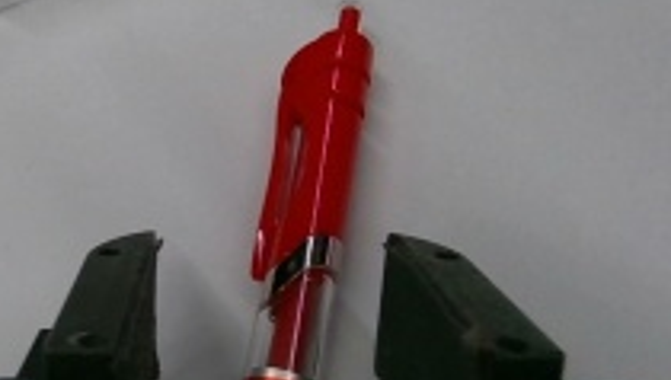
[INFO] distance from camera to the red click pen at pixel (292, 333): 10.6 cm
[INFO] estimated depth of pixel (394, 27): 15.0 cm
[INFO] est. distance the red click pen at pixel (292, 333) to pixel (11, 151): 6.8 cm
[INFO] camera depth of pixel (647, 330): 11.9 cm
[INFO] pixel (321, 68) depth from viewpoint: 13.2 cm
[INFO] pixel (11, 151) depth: 12.9 cm
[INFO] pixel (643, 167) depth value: 13.5 cm
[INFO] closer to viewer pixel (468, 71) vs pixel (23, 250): pixel (23, 250)
